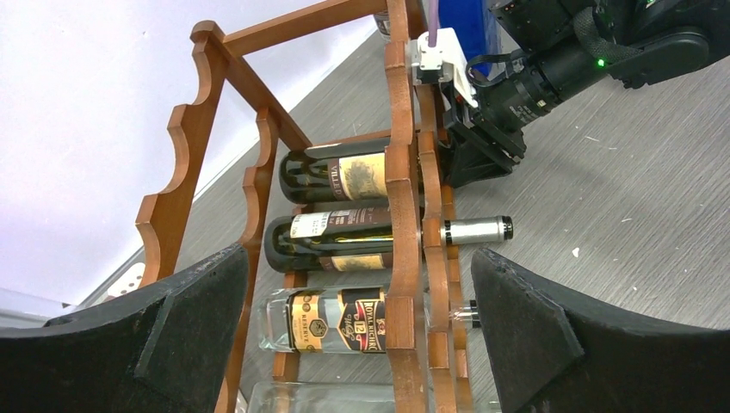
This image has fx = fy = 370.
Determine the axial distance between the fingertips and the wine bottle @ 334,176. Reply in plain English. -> Approx. 25 cm.
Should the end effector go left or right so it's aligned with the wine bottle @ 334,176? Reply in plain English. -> It's left for the wine bottle @ 334,176.
